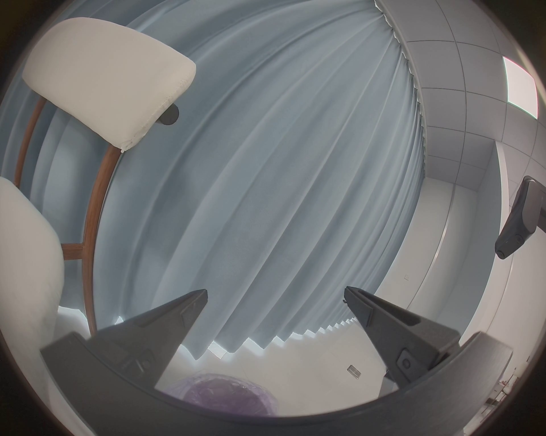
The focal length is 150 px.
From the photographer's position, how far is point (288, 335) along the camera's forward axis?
728 mm

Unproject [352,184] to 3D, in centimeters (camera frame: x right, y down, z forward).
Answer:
(36.8, -15.6, 62.6)

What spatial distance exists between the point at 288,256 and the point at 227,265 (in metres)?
0.207

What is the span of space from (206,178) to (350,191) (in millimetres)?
602

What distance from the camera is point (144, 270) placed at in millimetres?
272

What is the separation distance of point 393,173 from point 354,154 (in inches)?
22.93

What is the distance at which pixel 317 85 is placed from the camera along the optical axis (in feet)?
1.294

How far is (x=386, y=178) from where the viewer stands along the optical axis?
0.754 m

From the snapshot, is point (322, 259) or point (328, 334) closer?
point (322, 259)

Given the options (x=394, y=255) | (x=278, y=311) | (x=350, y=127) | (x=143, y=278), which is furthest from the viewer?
(x=394, y=255)

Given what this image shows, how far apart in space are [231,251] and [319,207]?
0.322 meters

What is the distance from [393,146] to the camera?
71.6 centimetres

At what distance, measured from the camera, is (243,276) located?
37.7cm

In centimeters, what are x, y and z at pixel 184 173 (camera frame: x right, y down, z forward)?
(-19.4, -9.9, 29.0)

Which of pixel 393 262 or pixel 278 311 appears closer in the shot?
pixel 278 311

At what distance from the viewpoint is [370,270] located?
3.760 ft

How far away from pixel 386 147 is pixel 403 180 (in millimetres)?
633

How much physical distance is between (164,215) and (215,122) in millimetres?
244

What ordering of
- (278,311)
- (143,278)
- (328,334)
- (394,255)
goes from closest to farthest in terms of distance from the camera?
(143,278)
(278,311)
(328,334)
(394,255)

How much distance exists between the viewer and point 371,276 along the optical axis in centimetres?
125.5

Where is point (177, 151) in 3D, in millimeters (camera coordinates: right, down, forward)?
(-208, -146, 272)

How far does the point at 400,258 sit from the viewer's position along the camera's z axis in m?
1.756

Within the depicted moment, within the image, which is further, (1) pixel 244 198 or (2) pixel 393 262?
(2) pixel 393 262
